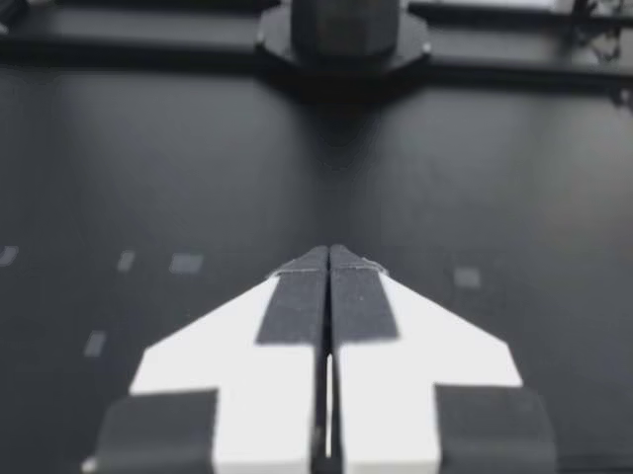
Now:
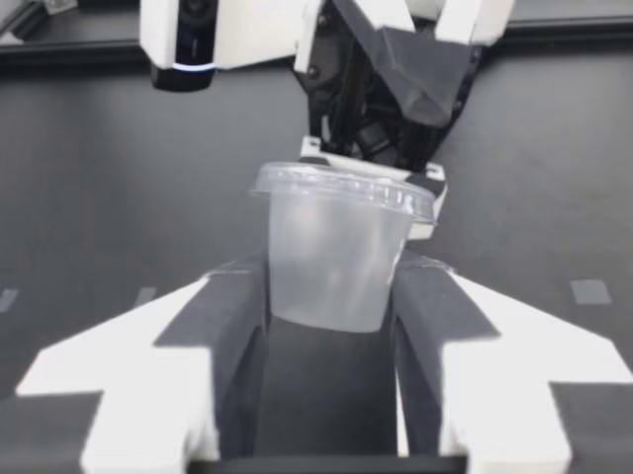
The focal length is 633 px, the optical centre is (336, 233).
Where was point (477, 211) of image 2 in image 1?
[391, 211]
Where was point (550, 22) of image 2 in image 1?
[466, 59]
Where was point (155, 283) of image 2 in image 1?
[134, 251]
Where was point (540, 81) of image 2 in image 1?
[453, 109]
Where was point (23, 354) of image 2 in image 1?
[26, 299]
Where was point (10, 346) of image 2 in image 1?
[14, 293]
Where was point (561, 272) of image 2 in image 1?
[448, 261]
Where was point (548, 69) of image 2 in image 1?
[460, 99]
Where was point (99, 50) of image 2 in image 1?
[77, 44]
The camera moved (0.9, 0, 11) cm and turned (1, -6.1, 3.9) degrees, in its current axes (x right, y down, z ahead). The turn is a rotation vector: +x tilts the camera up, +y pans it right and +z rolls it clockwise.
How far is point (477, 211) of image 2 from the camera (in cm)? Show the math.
In image 1: (391, 211)
Lens distortion: small
Without the rotation = (391, 211) rotated by (-1, 6.1, -3.9) degrees = (458, 216)
Disparity in x = 458 - 477 = -19 px
Pixels from centre = 458 - 336 = 122 px
Depth = (focal length * move right - pixels from centre * move ahead) / disparity = (633 * 0.9 - 122 * 11) / (-19) = (569.7 - 1342) / (-19) = -772.3 / (-19) = 40.6 cm
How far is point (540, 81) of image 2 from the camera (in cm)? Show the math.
In image 1: (453, 109)
Lens distortion: small
Without the rotation = (453, 109) rotated by (-1, 6.1, -3.9) degrees = (515, 107)
Disparity in y = 107 - 81 = 26 px
Pixels from centre = 107 - 233 = -126 px
Depth = (focal length * move down - pixels from centre * move ahead) / disparity = (633 * 0 - (-126) * 11) / 26 = (0 - (-1386)) / 26 = 1386 / 26 = 53.3 cm
